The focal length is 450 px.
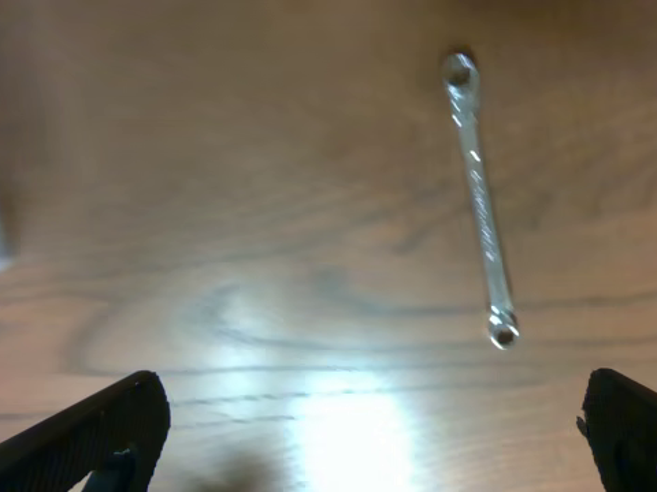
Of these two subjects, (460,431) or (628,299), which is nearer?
(628,299)

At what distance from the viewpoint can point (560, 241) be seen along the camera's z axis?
0.803 feet

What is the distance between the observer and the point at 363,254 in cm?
26.1

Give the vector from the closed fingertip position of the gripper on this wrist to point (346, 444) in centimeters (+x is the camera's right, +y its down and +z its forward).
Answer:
(0.4, 9.4, 19.3)

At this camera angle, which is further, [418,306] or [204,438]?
[204,438]

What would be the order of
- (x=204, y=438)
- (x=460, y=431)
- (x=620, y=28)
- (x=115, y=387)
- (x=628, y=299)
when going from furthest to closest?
(x=204, y=438) → (x=460, y=431) → (x=628, y=299) → (x=620, y=28) → (x=115, y=387)

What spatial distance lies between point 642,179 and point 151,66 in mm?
283

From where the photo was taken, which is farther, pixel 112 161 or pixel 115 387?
pixel 112 161

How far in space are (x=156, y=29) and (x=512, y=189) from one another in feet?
0.71

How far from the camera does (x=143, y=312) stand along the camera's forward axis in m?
0.29

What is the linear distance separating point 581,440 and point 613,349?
0.06m

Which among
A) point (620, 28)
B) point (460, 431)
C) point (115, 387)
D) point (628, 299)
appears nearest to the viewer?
point (115, 387)

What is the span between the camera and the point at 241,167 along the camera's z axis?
261 millimetres

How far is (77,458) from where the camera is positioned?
73 mm

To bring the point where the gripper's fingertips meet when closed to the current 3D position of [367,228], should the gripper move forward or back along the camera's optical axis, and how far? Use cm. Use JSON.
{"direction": "forward", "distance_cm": 16.3}

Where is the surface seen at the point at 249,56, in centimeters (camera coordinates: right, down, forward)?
(-4.3, -10.5, 24.8)

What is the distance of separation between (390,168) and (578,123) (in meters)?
0.11

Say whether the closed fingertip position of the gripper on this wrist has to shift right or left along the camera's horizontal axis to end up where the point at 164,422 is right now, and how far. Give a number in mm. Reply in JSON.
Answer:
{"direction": "left", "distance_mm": 44}

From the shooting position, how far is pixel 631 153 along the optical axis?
0.756 feet

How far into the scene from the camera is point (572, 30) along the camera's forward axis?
0.733ft

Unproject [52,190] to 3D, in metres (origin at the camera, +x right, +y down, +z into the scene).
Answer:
(-0.164, -0.033, 0.278)

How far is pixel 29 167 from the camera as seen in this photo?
0.910 feet

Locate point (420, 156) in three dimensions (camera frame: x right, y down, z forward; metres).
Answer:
(0.052, -0.050, 0.246)

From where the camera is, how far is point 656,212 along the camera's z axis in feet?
0.77

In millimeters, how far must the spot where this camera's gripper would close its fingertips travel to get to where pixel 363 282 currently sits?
171

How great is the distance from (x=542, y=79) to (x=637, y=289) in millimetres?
133

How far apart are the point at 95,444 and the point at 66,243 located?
0.796ft
